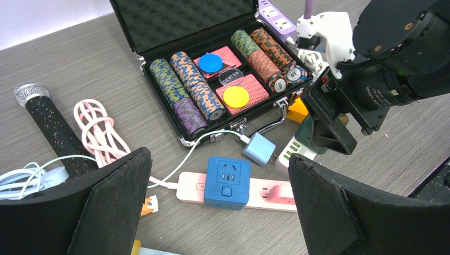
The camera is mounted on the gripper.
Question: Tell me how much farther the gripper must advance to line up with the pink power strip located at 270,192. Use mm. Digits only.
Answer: 61

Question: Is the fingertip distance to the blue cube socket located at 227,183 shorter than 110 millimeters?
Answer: No.

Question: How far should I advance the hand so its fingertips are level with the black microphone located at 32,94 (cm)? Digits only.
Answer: 22.3

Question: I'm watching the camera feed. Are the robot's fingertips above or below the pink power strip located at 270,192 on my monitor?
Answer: Above.

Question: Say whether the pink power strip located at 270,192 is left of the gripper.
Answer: No.

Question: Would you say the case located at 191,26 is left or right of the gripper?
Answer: left

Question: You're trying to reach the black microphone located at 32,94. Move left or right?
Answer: left

